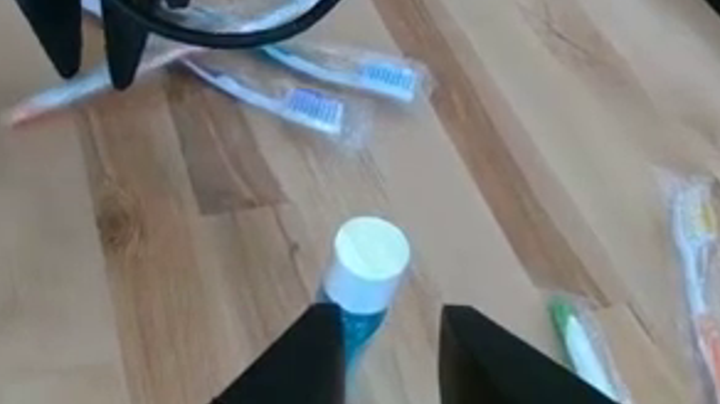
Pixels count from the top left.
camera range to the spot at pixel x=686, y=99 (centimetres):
45.8
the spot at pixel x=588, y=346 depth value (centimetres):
32.9
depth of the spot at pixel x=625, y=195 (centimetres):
39.8
